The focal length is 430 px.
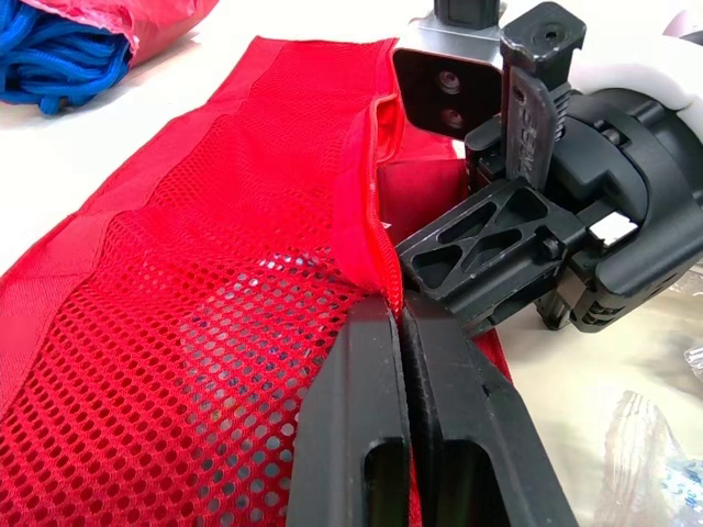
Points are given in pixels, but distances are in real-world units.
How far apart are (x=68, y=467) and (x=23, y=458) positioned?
1.4 centimetres

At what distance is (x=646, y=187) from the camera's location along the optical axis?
0.323ft

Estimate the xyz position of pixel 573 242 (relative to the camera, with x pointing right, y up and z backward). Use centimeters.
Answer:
(5.1, 0.6, -9.9)

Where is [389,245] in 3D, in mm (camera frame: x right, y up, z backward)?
(8, 5, -103)

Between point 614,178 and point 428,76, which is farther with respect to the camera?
point 428,76

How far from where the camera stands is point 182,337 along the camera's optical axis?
0.119 m

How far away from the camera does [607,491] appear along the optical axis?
116mm

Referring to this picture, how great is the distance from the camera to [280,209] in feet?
0.524

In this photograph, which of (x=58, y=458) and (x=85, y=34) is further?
(x=85, y=34)

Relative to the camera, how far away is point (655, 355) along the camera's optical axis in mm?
148

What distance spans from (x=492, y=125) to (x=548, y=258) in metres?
0.044

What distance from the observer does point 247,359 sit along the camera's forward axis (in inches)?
4.25

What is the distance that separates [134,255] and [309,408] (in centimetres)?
11.8

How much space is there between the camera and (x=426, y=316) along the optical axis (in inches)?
3.20

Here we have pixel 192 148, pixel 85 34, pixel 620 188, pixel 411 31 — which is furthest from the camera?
pixel 85 34

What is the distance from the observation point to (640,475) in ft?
0.390

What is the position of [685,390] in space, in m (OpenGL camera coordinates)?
(0.107, -0.040, -0.138)

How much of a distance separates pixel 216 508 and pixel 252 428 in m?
0.017

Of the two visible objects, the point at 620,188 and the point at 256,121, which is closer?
the point at 620,188

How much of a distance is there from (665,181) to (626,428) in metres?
0.076

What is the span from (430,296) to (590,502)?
0.240 ft

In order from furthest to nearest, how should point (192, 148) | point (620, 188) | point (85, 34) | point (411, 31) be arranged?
point (85, 34)
point (192, 148)
point (411, 31)
point (620, 188)

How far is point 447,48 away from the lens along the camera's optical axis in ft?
0.429
